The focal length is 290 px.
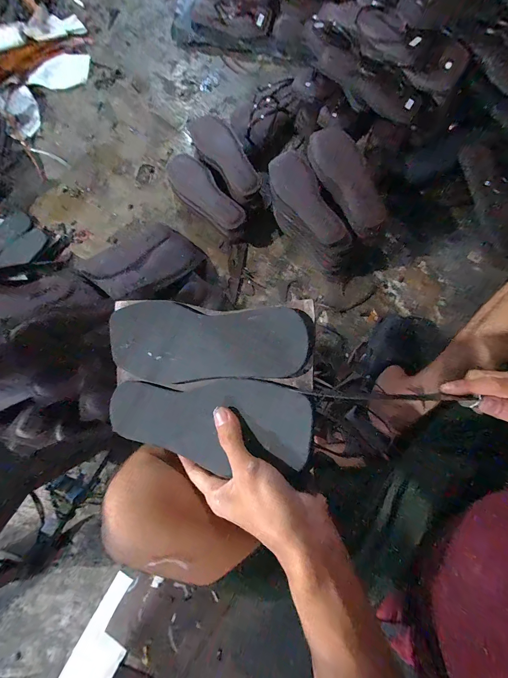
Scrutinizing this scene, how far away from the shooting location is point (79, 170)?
78.1 centimetres

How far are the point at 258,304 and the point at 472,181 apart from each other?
503 mm

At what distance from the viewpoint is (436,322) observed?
2.081 ft

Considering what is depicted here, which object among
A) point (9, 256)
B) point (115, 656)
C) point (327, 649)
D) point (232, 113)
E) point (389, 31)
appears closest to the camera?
point (327, 649)

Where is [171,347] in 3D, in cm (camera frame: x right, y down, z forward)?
(-8.7, 0.9, 30.5)

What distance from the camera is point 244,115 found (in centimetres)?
75.1

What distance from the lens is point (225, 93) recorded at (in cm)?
82.1

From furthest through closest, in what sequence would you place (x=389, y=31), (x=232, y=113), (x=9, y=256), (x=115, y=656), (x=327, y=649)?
1. (x=232, y=113)
2. (x=9, y=256)
3. (x=389, y=31)
4. (x=115, y=656)
5. (x=327, y=649)

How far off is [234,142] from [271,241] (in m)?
0.241

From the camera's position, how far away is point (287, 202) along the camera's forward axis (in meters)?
0.663

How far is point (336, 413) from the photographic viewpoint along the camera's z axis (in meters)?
0.511

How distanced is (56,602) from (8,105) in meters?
1.227

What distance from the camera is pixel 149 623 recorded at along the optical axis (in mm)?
560

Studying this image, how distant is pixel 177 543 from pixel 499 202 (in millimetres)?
812

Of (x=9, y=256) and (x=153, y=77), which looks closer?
(x=9, y=256)

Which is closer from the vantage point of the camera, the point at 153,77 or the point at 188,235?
the point at 188,235

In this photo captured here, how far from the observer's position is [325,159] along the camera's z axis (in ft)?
2.005

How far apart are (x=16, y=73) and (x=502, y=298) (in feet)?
4.338

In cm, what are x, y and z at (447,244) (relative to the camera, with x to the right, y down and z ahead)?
(44.7, -21.8, 66.2)

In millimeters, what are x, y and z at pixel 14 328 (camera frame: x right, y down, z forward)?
(-423, -18, 507)

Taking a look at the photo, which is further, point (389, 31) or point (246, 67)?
point (246, 67)

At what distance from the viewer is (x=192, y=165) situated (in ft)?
2.303

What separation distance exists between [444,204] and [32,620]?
3.891 ft
